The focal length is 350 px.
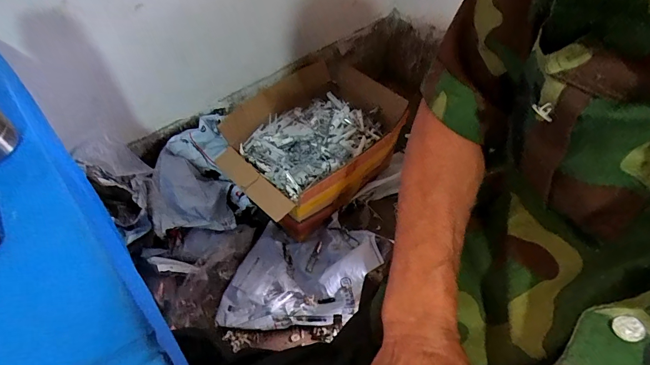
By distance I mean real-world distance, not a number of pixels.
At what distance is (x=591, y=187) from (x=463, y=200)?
104mm

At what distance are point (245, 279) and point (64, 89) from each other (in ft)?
1.985

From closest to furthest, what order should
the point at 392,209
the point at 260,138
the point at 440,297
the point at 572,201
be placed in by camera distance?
the point at 572,201 < the point at 440,297 < the point at 260,138 < the point at 392,209

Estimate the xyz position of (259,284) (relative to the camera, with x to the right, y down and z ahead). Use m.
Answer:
(-0.175, 0.272, 0.926)

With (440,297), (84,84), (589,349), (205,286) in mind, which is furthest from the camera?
(205,286)

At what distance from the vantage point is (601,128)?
0.655 feet

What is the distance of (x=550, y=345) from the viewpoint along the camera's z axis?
246 mm

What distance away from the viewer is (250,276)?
3.073 feet

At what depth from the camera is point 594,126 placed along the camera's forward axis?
0.662 ft

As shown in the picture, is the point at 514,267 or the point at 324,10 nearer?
the point at 514,267

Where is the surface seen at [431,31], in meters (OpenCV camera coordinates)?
(0.380, -0.538, 1.245)

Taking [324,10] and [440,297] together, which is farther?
[324,10]

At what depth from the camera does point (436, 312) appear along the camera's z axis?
27.9 centimetres

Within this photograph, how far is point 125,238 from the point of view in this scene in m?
0.772

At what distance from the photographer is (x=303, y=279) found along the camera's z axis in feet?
3.043

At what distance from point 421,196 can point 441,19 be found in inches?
45.03

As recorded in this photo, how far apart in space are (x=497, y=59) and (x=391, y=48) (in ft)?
3.915

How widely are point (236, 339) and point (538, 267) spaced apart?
763 mm

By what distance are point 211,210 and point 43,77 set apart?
45.0cm

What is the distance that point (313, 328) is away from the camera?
34.24 inches

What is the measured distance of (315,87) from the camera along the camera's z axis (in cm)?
117.2

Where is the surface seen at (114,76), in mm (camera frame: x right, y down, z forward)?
(-465, -233, 769)

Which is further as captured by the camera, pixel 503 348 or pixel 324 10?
pixel 324 10
